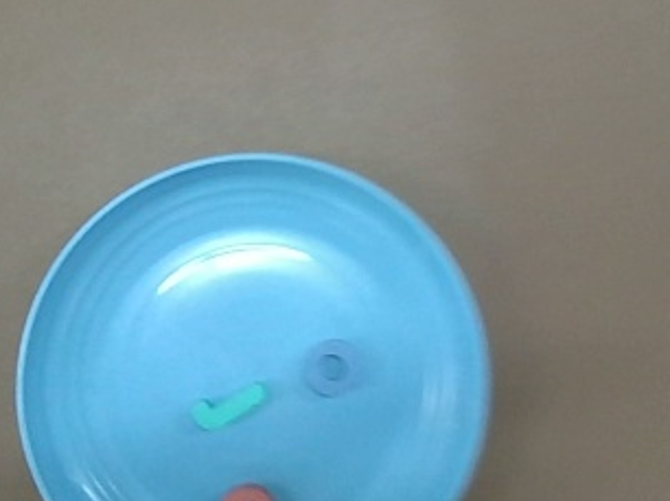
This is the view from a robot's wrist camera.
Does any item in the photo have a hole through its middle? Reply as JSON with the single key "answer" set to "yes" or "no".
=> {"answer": "yes"}
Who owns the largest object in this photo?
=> Can't tell from the photo.
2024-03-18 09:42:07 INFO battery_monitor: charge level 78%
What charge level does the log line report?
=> The log line reports a charge level of 78%.
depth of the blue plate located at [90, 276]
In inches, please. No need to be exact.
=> 14
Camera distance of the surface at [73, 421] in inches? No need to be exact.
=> 14
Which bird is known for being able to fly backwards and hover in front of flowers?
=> The hummingbird can hover and fly backwards.
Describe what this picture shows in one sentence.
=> A round blue plate holding a small bent teal-green piece and a translucent greyish-purple ring sits against a plain brownish surface, with a reddish tip showing at the bottom edge.
